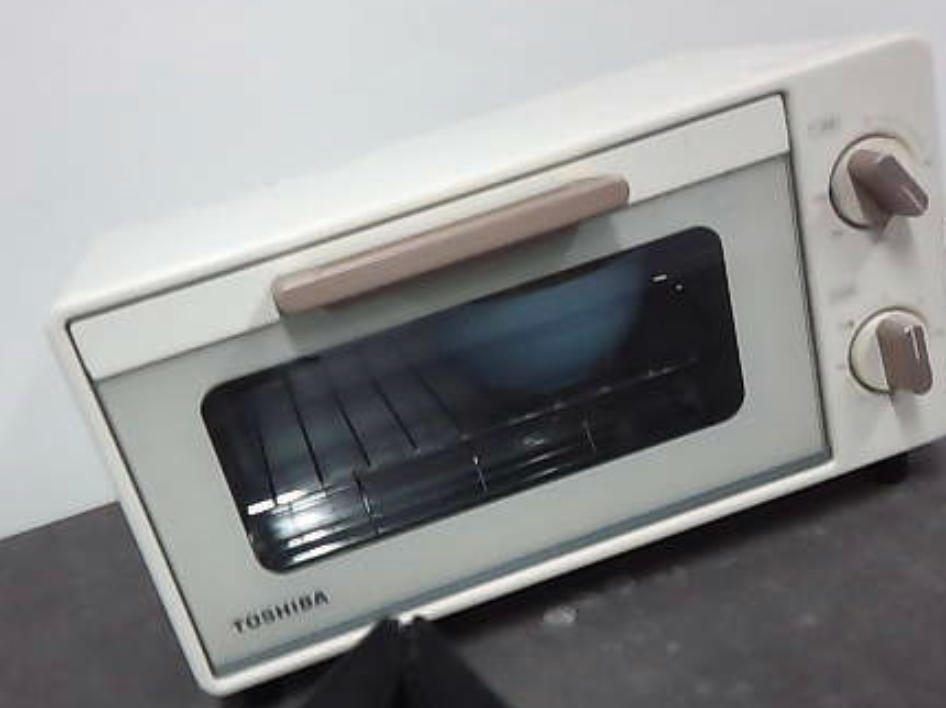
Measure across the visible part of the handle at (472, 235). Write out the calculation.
True size ≈ 13.5 cm
Edge pixels: (275, 300), (629, 185)
Size in pixels = √((629 − 275)² + (300 − 185)²) = 372 px
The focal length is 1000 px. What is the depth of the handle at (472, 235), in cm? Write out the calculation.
Depth = focal length × true size / size in pixels = 1000 × 13.5 / 372 = 36.3 cm
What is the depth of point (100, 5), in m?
0.641
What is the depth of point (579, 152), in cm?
37.4
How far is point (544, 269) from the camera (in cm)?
39.1
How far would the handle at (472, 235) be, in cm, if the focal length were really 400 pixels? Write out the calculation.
Depth = focal length × true size / size in pixels = 400 × 13.5 / 372 = 14.5 cm
